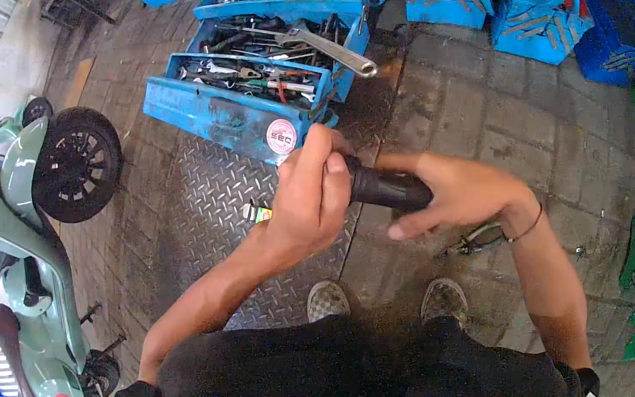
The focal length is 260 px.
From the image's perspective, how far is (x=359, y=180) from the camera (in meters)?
0.217

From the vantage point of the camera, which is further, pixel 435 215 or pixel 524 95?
pixel 524 95

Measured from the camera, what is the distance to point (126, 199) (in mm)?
853

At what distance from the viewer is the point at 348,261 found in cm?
57.2

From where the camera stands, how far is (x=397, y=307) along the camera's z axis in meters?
0.526

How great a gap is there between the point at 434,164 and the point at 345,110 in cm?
40.1

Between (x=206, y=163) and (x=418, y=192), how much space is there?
0.645 m

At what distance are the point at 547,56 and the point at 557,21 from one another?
0.139 metres

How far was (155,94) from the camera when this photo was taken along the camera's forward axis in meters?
0.570

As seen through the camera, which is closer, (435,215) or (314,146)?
(314,146)

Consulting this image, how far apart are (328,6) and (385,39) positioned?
178 mm

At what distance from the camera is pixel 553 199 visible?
1.396 feet

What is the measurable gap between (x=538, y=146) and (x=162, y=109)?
929 millimetres

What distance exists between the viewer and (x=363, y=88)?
57.5 cm

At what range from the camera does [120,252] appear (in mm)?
869

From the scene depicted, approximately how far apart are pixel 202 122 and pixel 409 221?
1.535 feet

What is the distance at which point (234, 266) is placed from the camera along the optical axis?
0.858 ft

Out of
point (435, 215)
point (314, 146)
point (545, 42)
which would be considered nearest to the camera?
point (314, 146)

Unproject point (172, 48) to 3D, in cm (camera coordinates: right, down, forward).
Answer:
(-65.5, -62.8, 88.5)

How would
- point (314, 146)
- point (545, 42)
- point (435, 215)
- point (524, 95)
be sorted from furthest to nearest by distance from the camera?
point (524, 95)
point (545, 42)
point (435, 215)
point (314, 146)

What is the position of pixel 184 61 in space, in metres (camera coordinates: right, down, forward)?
(-0.401, -0.384, 0.620)

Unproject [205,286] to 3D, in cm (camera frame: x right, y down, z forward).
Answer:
(-12.7, 10.0, 26.6)

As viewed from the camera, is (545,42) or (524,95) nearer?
(545,42)
